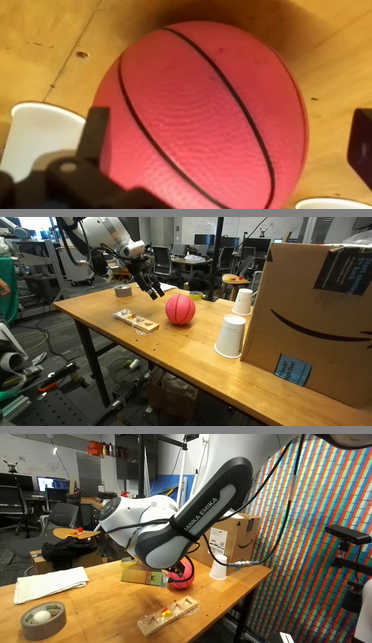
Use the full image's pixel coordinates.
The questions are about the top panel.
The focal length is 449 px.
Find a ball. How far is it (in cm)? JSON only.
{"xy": [207, 108], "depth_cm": 19.6}
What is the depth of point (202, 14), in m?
0.26
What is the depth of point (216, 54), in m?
0.21
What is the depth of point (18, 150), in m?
0.40
